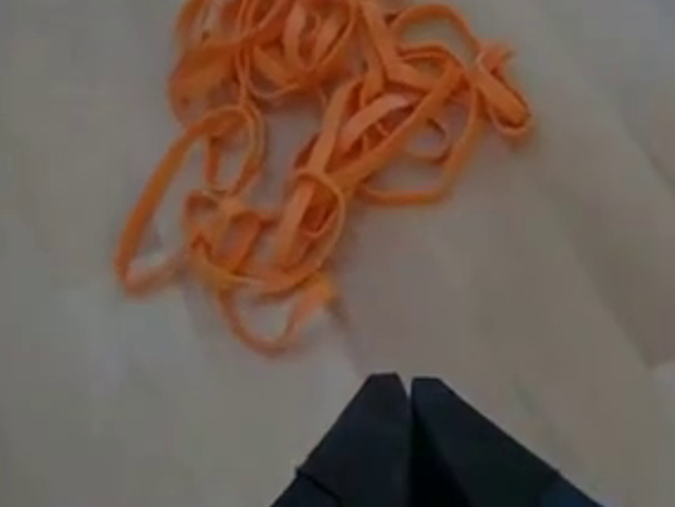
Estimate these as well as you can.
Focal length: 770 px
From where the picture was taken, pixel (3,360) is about 10.2 inches away.
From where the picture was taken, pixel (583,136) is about 11.3 inches away.
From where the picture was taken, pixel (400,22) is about 12.4 inches away.
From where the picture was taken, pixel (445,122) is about 11.4 inches away.
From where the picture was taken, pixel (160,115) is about 11.9 inches away.
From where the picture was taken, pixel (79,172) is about 11.5 inches away.
